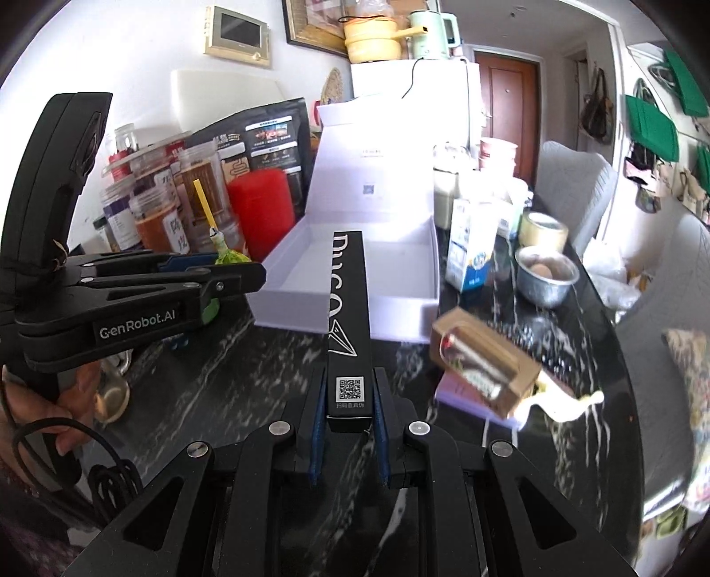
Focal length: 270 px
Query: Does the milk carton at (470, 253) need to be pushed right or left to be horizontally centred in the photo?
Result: left
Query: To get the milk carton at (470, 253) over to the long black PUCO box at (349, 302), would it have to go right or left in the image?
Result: left
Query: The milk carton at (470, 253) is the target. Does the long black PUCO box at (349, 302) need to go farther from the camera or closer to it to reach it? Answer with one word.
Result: farther
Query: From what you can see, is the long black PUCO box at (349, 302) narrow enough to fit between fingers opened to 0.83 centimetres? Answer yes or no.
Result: no
